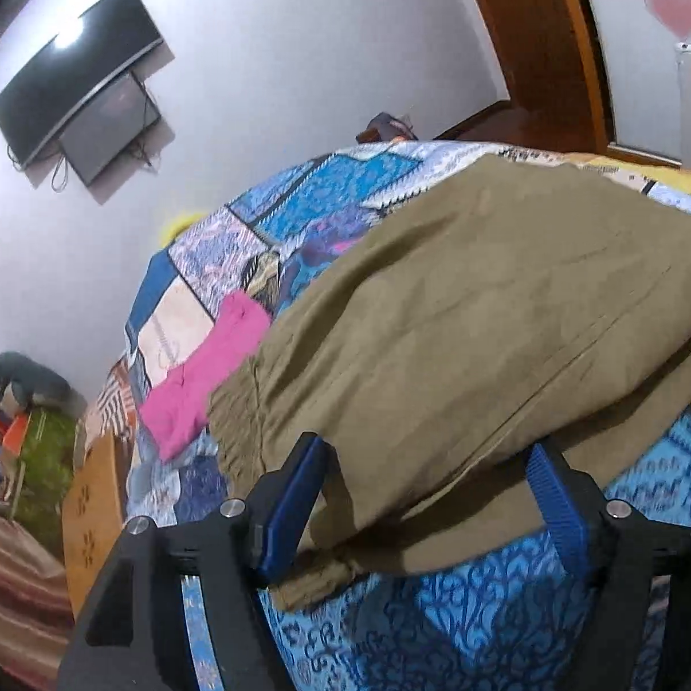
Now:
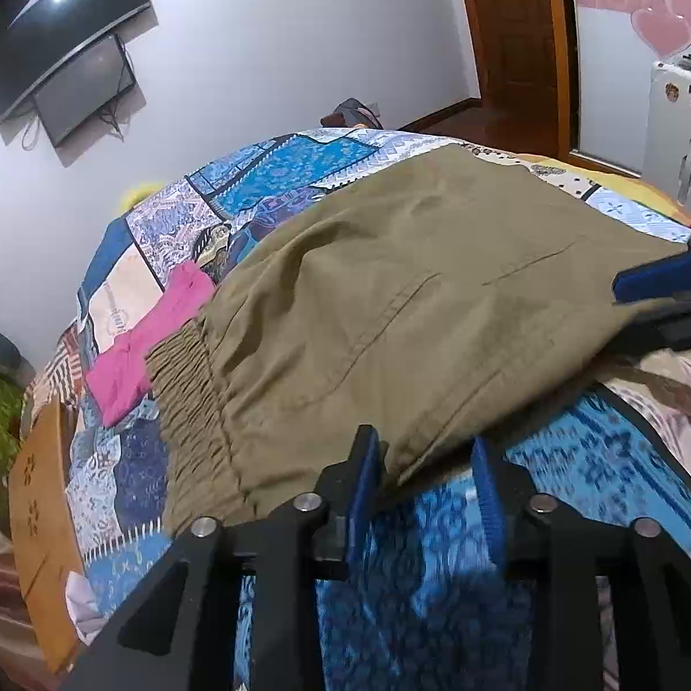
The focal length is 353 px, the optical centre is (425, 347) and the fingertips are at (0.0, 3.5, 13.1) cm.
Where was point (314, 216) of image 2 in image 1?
[370, 240]
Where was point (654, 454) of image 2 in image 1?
out of view
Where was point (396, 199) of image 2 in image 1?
[454, 215]
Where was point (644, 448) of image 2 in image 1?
out of view
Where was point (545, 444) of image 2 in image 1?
[648, 479]
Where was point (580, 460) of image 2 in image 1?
[683, 493]
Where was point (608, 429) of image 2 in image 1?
out of view
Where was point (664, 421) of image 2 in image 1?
out of view
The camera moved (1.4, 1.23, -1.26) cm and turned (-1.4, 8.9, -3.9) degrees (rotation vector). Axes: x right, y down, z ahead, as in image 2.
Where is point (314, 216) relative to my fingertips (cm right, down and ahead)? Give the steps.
In image 1: (370, 240)
Lens distortion: too large to triangulate
Estimated depth ≈ 26.0 cm
Right of the camera ≈ -8.9 cm
Down from the camera ≈ -10.5 cm
From the fingertips = (right, down, depth) − fingertips = (-8.9, -10.5, 26.0) − (0.0, 3.5, 13.1) = (-8.9, -14.0, 12.9) cm
Between the fingers? no
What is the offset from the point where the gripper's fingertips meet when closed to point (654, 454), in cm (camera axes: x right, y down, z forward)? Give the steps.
In image 1: out of view, so can't triangulate
Estimated depth ≈ 11.5 cm
Right of the camera ≈ 9.2 cm
Down from the camera ≈ 4.3 cm
From the fingertips = (right, down, depth) − fingertips = (9.2, 4.3, 11.5) − (0.0, 3.5, 13.1) = (9.2, 0.8, -1.6) cm
Between the fingers? no
